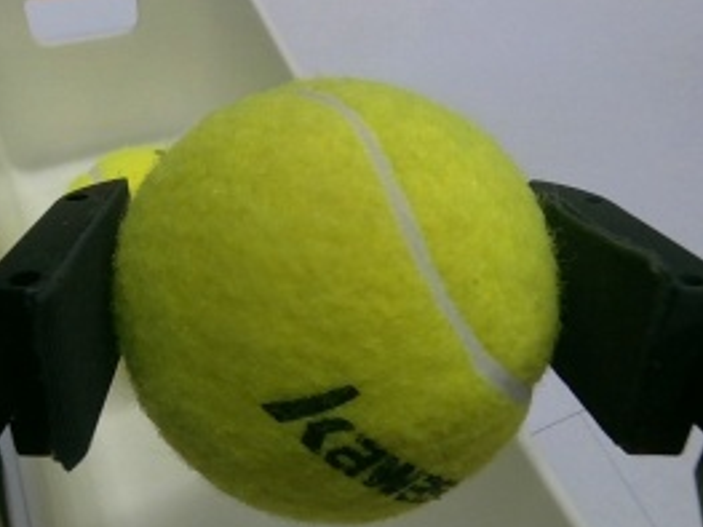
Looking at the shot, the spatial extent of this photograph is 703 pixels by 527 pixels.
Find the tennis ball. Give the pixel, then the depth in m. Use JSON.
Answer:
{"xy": [330, 298], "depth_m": 0.072}

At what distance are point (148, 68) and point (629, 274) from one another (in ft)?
0.698

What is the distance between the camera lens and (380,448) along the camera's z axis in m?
0.077

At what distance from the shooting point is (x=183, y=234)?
3.08 inches

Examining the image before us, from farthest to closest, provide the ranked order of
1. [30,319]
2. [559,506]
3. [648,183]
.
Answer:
[648,183] → [559,506] → [30,319]

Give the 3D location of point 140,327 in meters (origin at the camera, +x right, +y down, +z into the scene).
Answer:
(-0.032, 0.010, 0.084)

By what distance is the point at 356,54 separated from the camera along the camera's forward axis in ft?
1.091

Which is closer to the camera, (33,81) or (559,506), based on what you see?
(559,506)

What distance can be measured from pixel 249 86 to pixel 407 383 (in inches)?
6.16

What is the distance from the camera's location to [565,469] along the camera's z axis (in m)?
0.228

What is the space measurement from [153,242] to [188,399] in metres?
0.023

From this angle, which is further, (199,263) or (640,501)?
(640,501)

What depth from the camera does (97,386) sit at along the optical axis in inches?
3.42

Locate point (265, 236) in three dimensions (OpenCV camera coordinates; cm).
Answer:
(-1.1, -0.3, 7.3)

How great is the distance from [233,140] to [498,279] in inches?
1.59

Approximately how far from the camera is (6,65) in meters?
0.211

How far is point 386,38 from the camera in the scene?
34.6 cm

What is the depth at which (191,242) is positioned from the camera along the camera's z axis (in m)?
0.077
